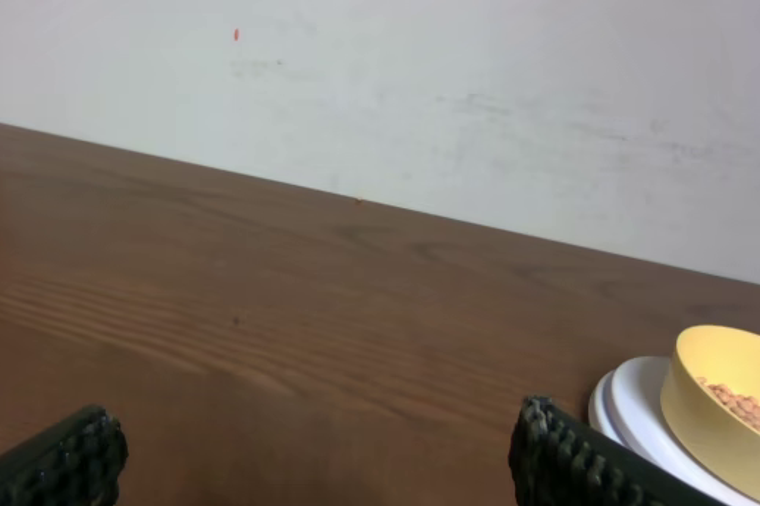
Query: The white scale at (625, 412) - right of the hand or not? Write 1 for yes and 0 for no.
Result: 1
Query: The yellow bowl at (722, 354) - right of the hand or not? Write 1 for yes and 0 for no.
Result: 1
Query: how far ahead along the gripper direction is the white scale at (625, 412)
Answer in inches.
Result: 6.5
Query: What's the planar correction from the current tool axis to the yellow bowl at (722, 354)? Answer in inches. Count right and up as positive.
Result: [10.9, -4.9]
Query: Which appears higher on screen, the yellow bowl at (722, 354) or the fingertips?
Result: the yellow bowl at (722, 354)
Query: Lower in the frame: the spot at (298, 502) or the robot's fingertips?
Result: the spot at (298, 502)
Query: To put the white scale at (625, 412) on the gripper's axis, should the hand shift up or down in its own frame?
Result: down
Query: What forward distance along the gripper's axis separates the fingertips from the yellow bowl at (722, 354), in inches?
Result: 7.6
